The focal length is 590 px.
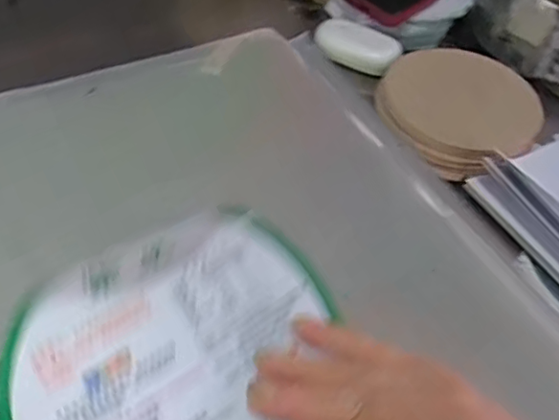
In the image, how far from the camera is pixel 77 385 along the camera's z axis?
0.232 metres

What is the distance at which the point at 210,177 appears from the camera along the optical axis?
59.3 centimetres

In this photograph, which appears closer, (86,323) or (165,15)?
(86,323)

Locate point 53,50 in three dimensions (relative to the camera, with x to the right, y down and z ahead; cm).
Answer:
(-27.2, -19.1, 70.5)

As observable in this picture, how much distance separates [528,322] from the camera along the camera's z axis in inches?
18.67

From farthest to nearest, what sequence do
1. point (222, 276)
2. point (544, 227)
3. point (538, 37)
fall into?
1. point (538, 37)
2. point (544, 227)
3. point (222, 276)

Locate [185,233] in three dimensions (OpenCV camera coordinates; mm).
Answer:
(-43, 11, 269)

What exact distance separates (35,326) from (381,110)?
0.425m

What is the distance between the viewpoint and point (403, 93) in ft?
2.199

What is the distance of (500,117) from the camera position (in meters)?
0.605

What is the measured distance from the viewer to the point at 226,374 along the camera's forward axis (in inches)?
10.07

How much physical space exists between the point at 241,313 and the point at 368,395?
7.0 centimetres

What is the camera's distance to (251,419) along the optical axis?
0.245 meters

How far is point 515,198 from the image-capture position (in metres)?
0.503

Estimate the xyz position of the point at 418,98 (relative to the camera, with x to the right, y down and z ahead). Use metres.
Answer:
(0.157, -0.126, 0.663)

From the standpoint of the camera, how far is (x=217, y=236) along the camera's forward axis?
0.276m

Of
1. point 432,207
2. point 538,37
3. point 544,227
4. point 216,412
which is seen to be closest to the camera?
point 216,412

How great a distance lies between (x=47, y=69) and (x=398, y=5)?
472 mm

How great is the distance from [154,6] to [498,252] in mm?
498

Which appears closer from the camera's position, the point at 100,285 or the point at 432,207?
the point at 100,285

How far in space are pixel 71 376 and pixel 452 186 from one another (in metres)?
0.398

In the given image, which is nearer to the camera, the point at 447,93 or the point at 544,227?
the point at 544,227

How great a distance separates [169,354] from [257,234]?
0.070 meters
